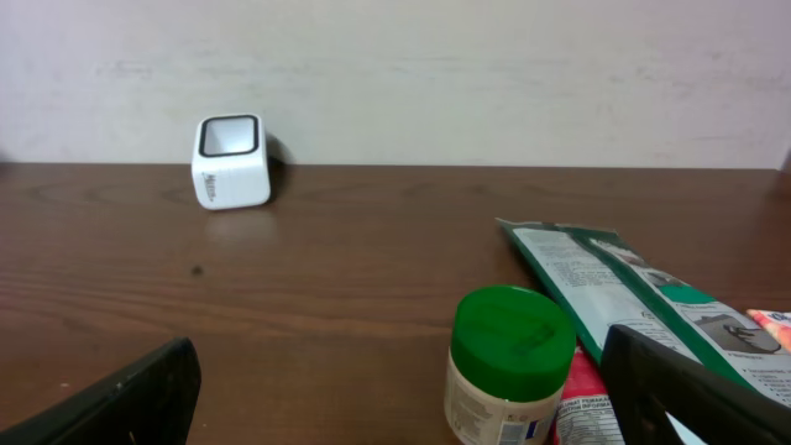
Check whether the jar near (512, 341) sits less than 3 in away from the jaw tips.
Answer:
No.
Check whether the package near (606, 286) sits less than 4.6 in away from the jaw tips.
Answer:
No.
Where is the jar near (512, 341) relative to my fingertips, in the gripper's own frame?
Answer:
Right 2.4 in, then down 2.8 in, then forward 3.6 in.
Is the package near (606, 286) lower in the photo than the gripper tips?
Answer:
No.
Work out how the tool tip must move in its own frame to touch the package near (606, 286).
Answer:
Right 6.4 in, then down 3.9 in, then forward 7.3 in.
